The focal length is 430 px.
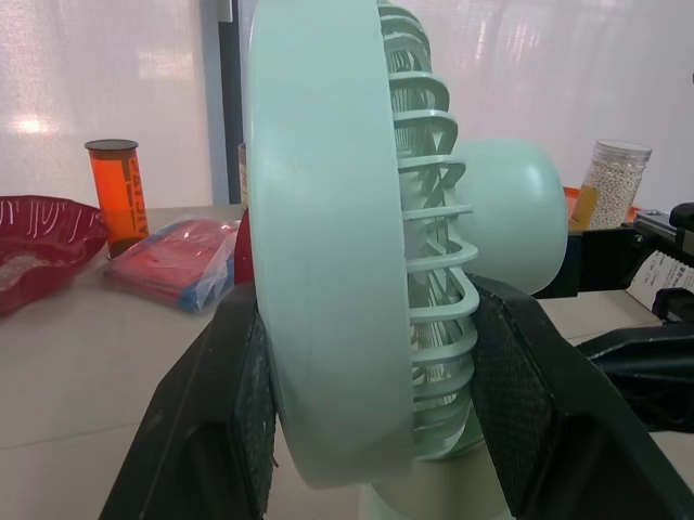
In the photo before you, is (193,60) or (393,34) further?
(193,60)

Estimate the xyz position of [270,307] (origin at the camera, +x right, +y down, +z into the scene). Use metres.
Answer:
(-0.014, 0.008, 0.071)

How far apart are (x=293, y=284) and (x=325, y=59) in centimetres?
4.1

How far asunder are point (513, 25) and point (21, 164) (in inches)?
38.37

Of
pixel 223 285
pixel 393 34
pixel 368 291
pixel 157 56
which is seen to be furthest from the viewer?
pixel 157 56

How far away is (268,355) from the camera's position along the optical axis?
0.241 feet

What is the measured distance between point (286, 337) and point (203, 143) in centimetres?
83.6

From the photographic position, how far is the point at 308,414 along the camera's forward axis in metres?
0.075

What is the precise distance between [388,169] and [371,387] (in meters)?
0.036

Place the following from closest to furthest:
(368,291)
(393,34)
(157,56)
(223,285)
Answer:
(368,291)
(393,34)
(223,285)
(157,56)

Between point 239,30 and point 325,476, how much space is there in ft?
2.687

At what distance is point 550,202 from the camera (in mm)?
118

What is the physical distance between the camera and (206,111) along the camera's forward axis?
800 millimetres

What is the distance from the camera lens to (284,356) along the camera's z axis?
0.072 metres

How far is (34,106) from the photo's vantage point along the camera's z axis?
2.332ft

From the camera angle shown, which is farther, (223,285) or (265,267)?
(223,285)

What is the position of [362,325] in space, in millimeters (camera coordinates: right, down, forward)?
(1, 10, 69)

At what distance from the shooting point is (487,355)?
77 millimetres

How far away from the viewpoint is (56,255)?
0.535m

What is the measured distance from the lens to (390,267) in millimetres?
68

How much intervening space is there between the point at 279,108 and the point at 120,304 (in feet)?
1.441

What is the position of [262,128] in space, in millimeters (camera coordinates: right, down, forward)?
(-16, -23, 73)

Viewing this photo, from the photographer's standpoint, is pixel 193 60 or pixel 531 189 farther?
pixel 193 60
